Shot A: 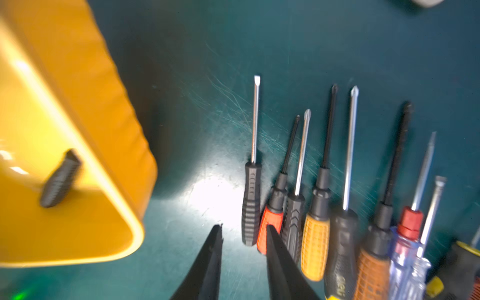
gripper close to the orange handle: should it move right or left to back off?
left
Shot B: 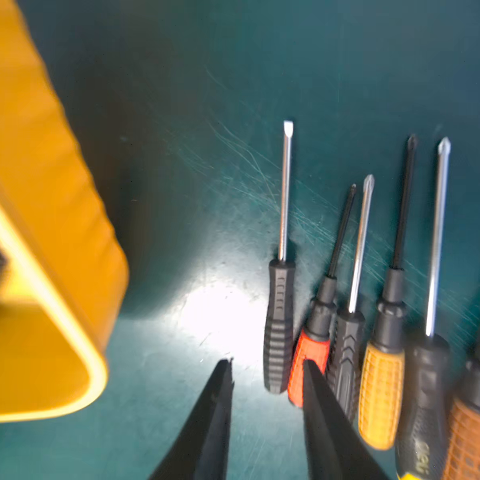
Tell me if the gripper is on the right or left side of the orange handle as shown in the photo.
left
